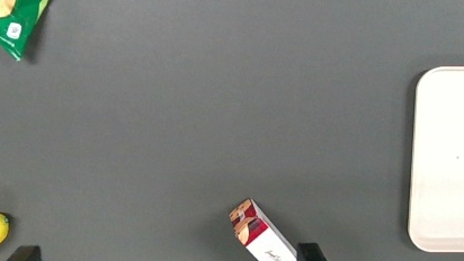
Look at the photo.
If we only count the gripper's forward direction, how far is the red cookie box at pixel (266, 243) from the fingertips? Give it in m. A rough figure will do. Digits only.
0.37
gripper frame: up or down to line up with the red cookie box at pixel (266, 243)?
down
